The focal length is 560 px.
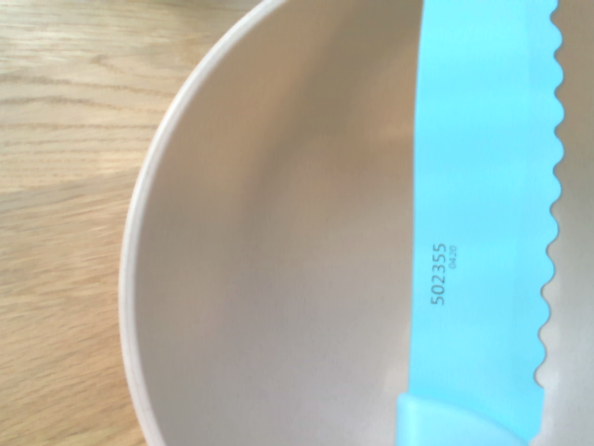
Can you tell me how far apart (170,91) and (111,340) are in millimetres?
107

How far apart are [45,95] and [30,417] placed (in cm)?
13.2

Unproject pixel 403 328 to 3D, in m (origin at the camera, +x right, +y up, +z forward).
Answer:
(0.044, -0.043, 0.232)

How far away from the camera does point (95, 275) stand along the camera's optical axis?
0.768 ft

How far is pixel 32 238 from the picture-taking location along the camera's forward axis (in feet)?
0.77

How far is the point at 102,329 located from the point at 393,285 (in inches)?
4.76

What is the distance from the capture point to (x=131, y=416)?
0.23 meters

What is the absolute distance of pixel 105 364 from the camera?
232 millimetres

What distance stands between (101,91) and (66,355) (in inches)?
4.34

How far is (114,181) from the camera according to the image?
0.24m

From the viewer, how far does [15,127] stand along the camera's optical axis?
0.24 meters

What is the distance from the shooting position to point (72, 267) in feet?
0.77

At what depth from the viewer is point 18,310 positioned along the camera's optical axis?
0.758 ft

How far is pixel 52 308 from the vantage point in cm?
23.2

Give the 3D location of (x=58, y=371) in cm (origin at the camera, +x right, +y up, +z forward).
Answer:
(-9.7, -6.0, 23.0)

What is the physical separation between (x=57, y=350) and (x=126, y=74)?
0.12m

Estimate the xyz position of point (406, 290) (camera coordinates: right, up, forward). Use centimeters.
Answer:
(4.6, -2.7, 23.4)

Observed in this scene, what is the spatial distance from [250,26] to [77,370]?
160 millimetres
